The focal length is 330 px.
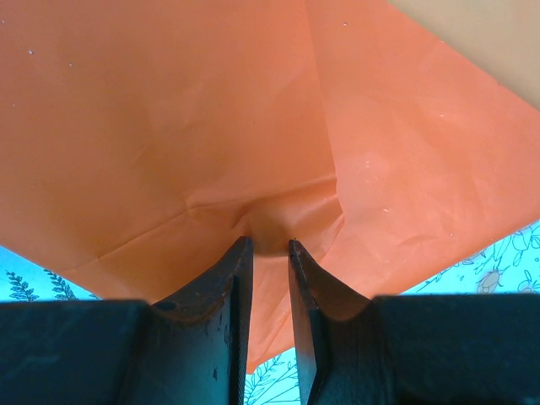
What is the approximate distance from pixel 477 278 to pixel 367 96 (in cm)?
14.2

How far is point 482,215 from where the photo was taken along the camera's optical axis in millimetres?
188

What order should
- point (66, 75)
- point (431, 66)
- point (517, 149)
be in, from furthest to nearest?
point (517, 149) → point (431, 66) → point (66, 75)

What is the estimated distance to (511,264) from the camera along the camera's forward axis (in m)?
0.210

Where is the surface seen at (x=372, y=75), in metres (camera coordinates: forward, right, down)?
(0.141, 0.045, -0.055)

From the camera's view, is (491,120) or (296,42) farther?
(491,120)

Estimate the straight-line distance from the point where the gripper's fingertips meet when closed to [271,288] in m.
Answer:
0.026

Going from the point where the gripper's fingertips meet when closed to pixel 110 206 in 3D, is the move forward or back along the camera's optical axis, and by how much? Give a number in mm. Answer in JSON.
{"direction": "back", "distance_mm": 18}

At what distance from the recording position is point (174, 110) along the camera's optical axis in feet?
0.410

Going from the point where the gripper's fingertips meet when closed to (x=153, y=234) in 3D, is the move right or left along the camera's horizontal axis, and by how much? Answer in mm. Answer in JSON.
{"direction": "left", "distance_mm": 49}

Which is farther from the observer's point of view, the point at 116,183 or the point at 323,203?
the point at 323,203

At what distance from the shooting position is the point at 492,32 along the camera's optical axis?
0.156m

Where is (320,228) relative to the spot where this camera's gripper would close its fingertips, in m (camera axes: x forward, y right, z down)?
(0.007, 0.024, -0.007)

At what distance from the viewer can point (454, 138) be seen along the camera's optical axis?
16.3 centimetres

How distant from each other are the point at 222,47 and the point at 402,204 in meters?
0.112

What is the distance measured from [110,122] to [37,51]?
31 mm

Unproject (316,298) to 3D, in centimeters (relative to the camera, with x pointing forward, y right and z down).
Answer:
(8.0, 1.2, 2.3)

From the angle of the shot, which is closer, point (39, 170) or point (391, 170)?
point (39, 170)

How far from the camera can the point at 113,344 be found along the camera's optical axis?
0.031 m

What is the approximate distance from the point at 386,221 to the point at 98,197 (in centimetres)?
13.4

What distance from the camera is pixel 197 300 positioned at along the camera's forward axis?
0.078 meters

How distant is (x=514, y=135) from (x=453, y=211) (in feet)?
0.167

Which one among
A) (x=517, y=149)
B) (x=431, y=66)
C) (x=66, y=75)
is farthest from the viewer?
(x=517, y=149)

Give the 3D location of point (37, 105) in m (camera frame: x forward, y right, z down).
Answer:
(0.114, -0.080, -0.034)

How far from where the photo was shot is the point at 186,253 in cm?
14.6

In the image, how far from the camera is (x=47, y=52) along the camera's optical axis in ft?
0.364
